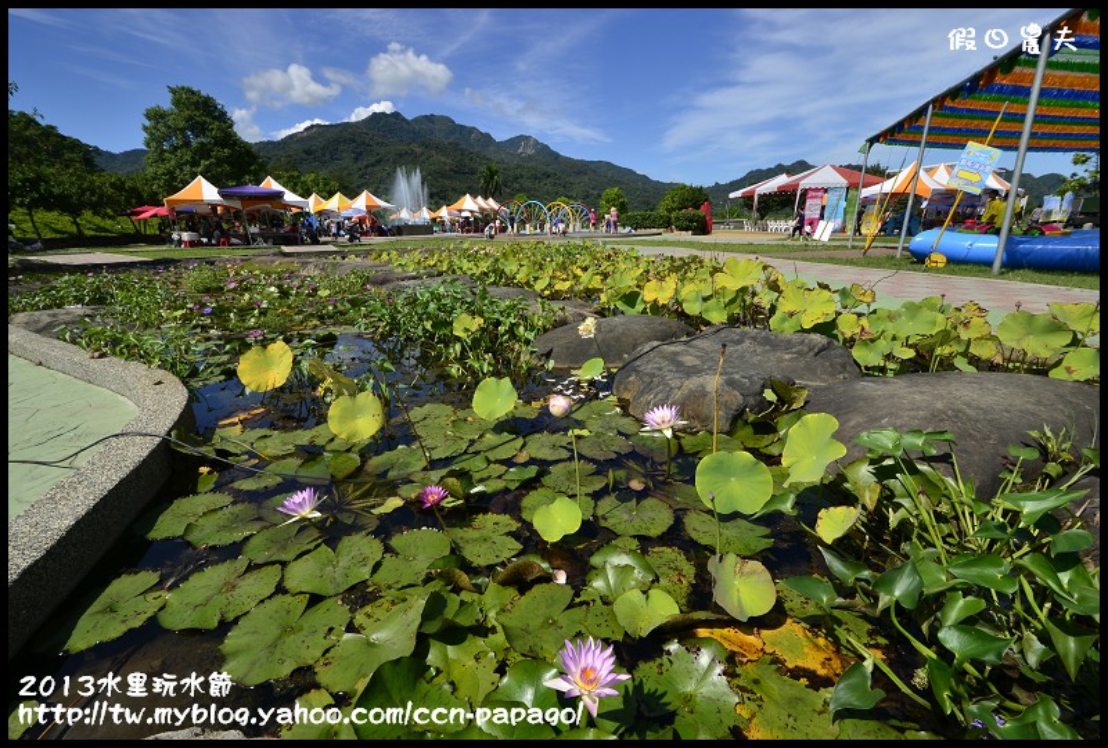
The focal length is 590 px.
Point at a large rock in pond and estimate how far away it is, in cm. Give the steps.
Location: (974, 421)
Opposite edges: (810, 394), (1098, 446)
Span in pixels = sqrt((1098 - 810)^2 + (446 - 394)^2) = 293 px
Actual span: about 129.5 cm
Distance = focal length * actual span / span in pixels = 590 * 129.5 / 293 = 260.8 cm
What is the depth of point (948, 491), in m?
2.204
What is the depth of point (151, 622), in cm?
214.9
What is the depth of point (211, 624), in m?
2.125
